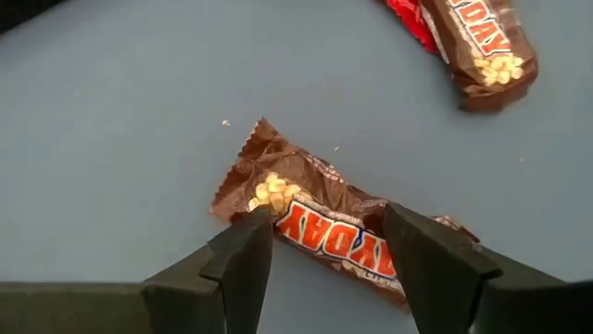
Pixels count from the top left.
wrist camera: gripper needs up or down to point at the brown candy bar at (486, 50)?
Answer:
Up
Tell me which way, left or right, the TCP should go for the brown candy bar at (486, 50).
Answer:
Right
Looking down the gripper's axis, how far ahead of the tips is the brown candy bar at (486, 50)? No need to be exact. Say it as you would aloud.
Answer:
Five centimetres
